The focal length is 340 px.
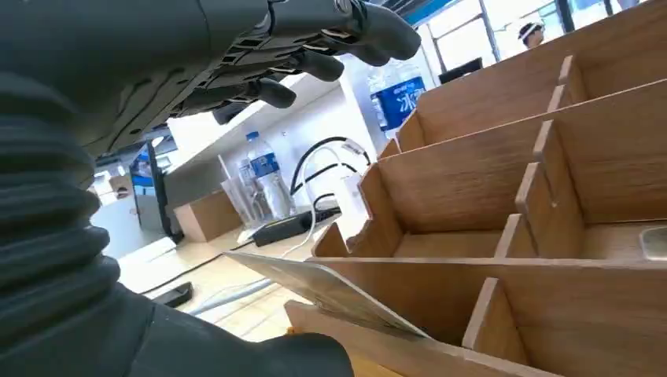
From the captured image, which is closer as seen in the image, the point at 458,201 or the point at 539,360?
the point at 539,360

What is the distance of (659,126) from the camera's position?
113 mm

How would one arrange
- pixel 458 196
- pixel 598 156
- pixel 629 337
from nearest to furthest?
pixel 629 337, pixel 598 156, pixel 458 196

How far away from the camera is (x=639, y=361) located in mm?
83

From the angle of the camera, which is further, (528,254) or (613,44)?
(613,44)

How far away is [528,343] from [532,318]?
0.011m

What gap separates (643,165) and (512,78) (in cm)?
8.1

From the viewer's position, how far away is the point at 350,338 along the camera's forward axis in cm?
12.3

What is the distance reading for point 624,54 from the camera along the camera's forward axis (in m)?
0.149

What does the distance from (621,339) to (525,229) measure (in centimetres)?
3.6

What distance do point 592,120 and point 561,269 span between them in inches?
2.79

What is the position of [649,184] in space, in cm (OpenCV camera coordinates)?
(11.4, -0.2, 12.2)

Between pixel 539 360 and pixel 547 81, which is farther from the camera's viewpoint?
pixel 547 81

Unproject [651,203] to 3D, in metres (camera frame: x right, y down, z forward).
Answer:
(0.117, 0.005, 0.124)

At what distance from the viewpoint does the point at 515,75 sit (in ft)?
0.593

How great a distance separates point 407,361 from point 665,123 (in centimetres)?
11.5

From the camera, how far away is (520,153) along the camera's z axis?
146 millimetres

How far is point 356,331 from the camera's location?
117 mm

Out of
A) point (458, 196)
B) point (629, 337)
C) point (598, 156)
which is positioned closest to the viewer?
point (629, 337)

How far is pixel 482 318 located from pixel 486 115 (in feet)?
0.467

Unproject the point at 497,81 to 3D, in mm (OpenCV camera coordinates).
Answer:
(91, -60, 188)

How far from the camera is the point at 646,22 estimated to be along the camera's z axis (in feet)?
0.461

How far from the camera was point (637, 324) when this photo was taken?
7.9 cm
